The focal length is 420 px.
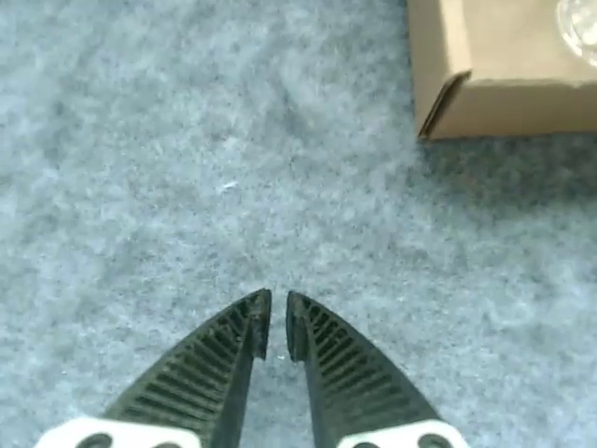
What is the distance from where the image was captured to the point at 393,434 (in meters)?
0.074

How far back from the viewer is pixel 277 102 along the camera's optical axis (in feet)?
0.482

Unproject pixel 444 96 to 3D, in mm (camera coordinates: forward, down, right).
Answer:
(111, -34, 36)

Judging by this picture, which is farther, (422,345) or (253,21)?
(253,21)

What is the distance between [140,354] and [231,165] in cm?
6.9

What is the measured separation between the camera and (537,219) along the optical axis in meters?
0.135

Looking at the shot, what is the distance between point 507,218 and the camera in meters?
0.136

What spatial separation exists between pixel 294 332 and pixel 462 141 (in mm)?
84

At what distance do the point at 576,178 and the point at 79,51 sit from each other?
17.8 cm

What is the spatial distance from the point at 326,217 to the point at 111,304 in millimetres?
77

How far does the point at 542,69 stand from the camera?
10.1 cm

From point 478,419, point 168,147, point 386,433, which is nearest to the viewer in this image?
point 386,433

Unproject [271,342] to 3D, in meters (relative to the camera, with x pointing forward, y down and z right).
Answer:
(0.135, 0.038, -0.012)

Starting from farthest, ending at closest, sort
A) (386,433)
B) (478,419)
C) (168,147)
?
1. (168,147)
2. (478,419)
3. (386,433)

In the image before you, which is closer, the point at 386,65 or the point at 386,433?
the point at 386,433

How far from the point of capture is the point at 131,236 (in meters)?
0.143

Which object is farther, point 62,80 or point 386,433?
point 62,80

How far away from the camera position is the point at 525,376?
0.128 metres

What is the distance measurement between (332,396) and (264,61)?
0.114m

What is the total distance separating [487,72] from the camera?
0.332 feet

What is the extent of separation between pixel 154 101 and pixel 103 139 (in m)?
0.023

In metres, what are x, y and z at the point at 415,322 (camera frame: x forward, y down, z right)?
(0.133, 0.031, 0.034)

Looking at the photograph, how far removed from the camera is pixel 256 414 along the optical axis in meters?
0.131
